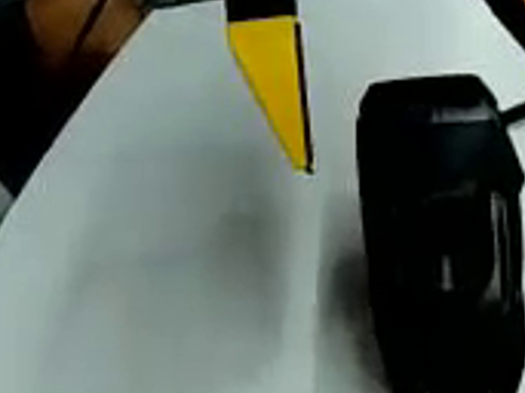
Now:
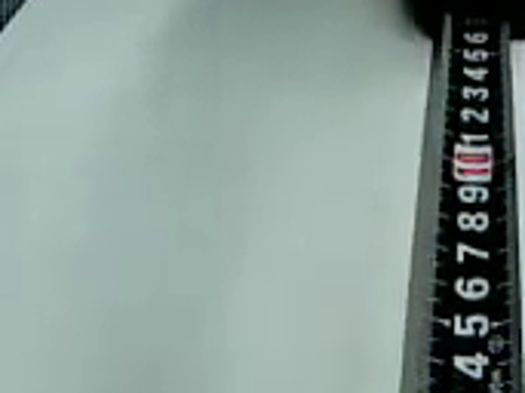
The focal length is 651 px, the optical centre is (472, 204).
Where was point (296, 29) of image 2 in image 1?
[250, 391]
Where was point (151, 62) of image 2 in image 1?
out of view
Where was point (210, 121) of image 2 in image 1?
out of view
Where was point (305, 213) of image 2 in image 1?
out of view
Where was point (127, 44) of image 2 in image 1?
out of view
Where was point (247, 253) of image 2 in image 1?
out of view
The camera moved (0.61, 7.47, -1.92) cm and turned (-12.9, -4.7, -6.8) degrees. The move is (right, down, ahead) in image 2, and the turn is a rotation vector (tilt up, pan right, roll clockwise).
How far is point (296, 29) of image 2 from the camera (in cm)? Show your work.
Same point in image 1: (250, 391)
Lens distortion: too large to triangulate
Depth by eye ≈ 23.8 cm
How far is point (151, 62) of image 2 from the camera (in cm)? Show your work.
Same point in image 1: out of view, so can't triangulate
Depth by eye ≈ 22.7 cm
